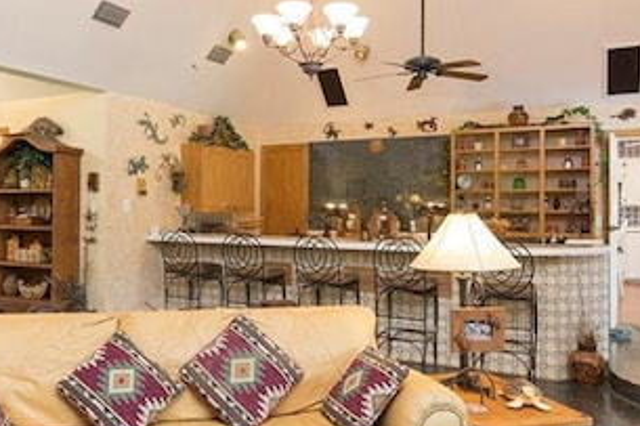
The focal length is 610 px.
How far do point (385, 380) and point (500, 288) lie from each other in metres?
2.76

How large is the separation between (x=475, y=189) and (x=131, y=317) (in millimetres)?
5425

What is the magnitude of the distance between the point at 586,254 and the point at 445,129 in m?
2.96

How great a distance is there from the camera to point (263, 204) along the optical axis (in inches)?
334

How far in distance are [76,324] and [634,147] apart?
9429 mm

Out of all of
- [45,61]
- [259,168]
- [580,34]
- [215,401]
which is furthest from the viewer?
[259,168]

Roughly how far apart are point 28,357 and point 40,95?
4899 mm

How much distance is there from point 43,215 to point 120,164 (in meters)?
0.99

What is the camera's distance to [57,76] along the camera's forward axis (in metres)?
5.50

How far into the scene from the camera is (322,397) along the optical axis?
278cm

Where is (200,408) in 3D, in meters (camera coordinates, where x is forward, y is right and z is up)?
(2.61, -0.53, -0.85)

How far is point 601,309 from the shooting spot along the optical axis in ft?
16.7

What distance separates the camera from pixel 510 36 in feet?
21.3

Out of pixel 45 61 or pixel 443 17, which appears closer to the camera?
pixel 45 61

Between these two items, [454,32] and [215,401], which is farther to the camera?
[454,32]

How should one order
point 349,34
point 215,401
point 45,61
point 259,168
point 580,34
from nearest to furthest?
point 215,401, point 349,34, point 45,61, point 580,34, point 259,168

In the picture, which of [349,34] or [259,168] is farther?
[259,168]

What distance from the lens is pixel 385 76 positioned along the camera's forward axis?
288 inches

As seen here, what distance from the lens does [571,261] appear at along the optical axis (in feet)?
16.5

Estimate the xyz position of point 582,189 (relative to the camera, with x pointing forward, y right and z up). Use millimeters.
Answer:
(6943, 2886, 260)

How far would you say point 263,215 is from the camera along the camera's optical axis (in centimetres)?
847

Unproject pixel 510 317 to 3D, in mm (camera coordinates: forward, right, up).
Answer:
(5188, 1576, -875)

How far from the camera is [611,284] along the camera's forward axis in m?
6.03
